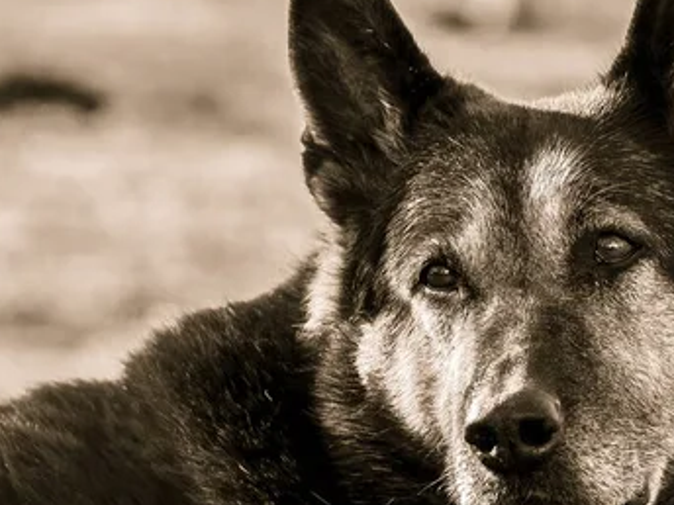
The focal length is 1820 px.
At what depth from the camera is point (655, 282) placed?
4.82 metres

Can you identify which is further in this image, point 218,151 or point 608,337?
point 218,151

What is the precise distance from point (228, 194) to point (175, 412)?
1021 cm

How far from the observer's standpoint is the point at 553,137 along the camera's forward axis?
5019mm

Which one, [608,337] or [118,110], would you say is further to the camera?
[118,110]

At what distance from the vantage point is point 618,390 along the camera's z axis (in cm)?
466

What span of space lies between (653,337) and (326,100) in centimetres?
119

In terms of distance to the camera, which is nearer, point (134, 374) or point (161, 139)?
point (134, 374)

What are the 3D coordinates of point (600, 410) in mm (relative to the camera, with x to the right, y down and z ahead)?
(666, 399, 4576)

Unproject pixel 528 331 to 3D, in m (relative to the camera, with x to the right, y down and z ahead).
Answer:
(0.49, 0.20, 4.65)

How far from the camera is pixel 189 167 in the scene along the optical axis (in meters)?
15.9

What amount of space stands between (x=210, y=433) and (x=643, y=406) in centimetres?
115

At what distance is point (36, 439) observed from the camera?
4.75 metres

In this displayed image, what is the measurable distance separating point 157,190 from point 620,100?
33.1ft

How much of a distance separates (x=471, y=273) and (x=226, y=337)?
710mm

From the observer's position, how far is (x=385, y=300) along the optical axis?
5.04 meters

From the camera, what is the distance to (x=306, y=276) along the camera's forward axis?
17.2ft

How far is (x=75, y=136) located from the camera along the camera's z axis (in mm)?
16408

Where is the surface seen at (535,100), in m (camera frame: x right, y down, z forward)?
(0.60, -0.46, 5.48)

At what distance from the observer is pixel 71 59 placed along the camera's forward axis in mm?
19470

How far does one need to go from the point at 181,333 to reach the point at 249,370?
249 mm
